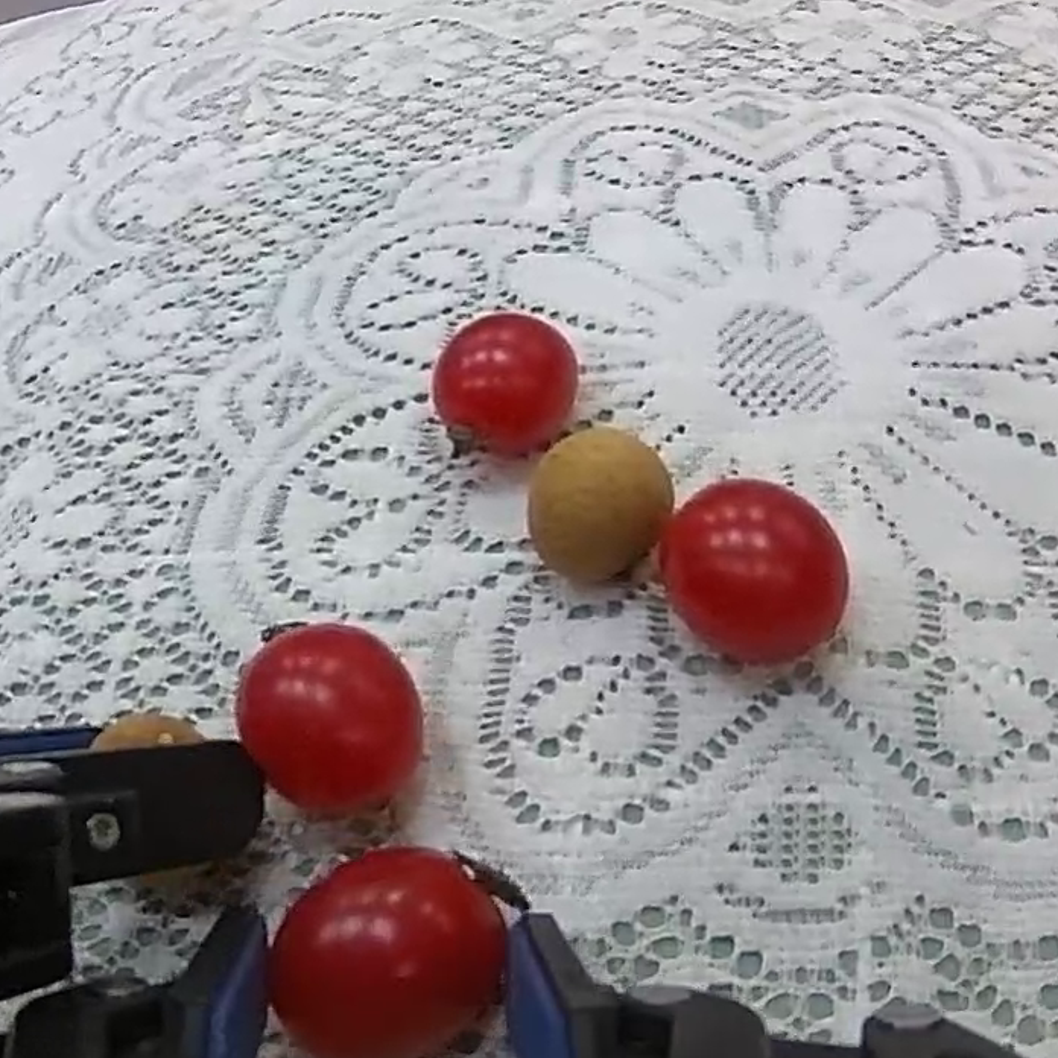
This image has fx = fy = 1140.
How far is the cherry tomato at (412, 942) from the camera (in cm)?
13.9
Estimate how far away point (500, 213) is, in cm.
28.5
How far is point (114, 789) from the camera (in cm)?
14.6
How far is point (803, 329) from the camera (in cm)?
23.4
